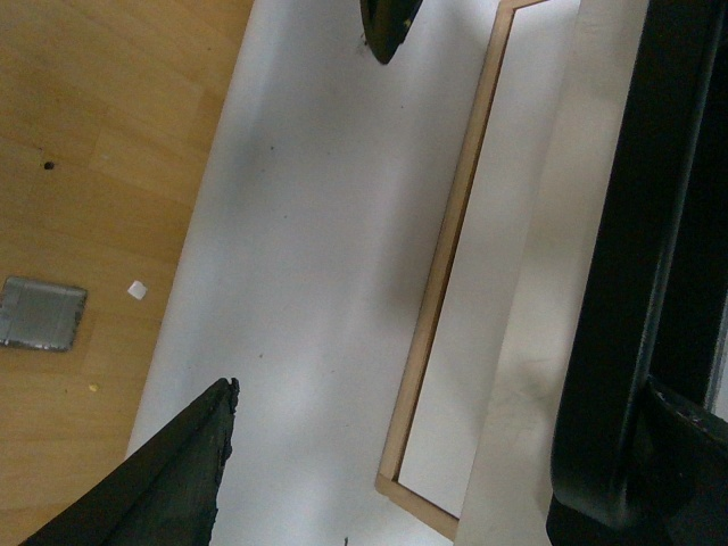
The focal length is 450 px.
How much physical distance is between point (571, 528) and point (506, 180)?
0.231m

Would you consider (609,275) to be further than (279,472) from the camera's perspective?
No

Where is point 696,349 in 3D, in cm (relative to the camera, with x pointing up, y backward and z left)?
(-1.6, -10.0, -7.4)

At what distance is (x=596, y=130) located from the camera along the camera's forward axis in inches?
4.93

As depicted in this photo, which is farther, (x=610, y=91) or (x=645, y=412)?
(x=610, y=91)

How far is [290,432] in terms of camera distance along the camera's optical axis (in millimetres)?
245

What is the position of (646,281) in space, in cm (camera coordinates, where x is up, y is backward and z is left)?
(-0.1, -8.9, -5.6)

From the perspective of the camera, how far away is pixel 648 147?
0.315ft

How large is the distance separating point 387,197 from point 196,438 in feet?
0.701

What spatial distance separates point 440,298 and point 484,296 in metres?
0.032

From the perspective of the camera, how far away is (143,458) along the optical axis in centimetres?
7.4

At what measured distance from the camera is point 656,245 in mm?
89

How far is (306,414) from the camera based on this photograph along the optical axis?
25.0 cm

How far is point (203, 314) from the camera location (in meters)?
0.210

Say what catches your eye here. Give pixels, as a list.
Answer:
- wood floor (104, 114)

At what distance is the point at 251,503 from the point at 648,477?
0.200 metres

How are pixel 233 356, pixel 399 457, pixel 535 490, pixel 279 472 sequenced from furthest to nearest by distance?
pixel 399 457 > pixel 279 472 > pixel 233 356 > pixel 535 490

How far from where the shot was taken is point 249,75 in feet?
0.718
